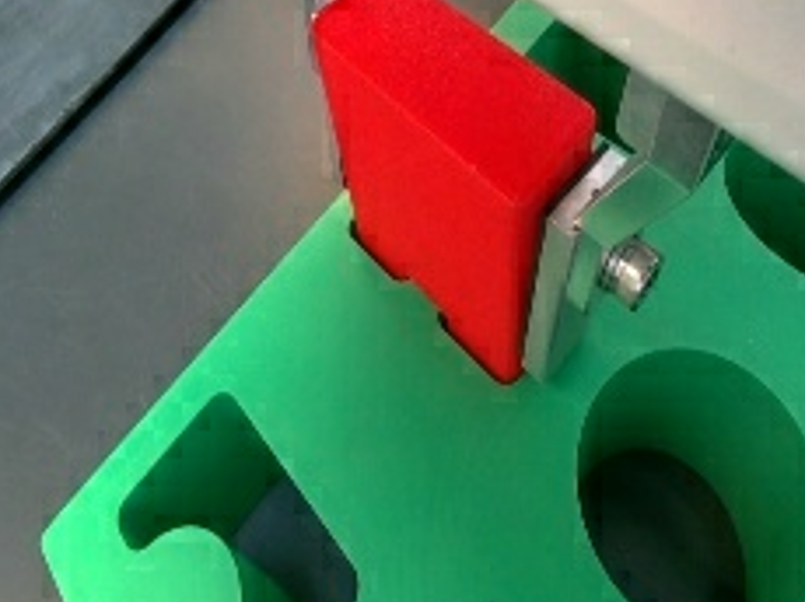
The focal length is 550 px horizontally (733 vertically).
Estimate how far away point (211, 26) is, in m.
0.308
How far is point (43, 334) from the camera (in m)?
0.241
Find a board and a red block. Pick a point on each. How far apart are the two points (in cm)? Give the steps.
Board: at (372, 565), depth: about 12.8 cm
Red block: at (435, 145), depth: about 10.8 cm
Gap in the image plane: about 7.0 cm
Depth gap = 12.8 - 10.8 = 2.0 cm
Straight-line distance = sqrt(gap in the image plane^2 + depth gap^2) = sqrt(7.0^2 + 2.0^2) = 7.3 cm
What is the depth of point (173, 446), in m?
0.149
